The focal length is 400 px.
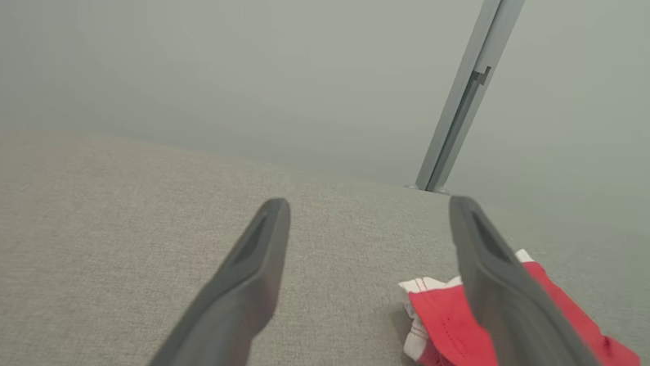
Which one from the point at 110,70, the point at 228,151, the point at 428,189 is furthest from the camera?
the point at 428,189

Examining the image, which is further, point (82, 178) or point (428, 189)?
point (428, 189)

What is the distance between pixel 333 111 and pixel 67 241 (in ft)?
1.649

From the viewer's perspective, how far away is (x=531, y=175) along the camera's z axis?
827 millimetres

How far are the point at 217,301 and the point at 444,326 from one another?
0.609 feet

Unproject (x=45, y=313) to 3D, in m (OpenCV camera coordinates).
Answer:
(-0.146, 0.068, 0.231)

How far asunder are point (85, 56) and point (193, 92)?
0.526 ft

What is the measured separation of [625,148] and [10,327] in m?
0.996

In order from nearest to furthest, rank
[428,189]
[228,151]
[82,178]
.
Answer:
[82,178], [228,151], [428,189]

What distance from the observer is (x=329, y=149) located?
2.479 ft

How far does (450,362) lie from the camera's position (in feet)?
0.694

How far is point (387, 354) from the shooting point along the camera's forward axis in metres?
0.249

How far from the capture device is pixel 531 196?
85.1 cm

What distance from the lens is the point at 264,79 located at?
0.682 meters

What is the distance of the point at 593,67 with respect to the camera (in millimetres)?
715

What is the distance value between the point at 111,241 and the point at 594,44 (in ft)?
2.699

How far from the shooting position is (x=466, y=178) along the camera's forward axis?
0.831 m

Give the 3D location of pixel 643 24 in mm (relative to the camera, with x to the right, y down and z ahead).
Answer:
(601, -297, 674)

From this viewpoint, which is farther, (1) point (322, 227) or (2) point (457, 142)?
(2) point (457, 142)

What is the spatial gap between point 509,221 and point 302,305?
314mm

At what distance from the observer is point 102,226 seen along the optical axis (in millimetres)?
300

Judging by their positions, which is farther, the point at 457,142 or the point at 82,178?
the point at 457,142

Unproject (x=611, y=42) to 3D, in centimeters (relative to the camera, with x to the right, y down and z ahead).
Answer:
(54.3, -26.6, 69.2)
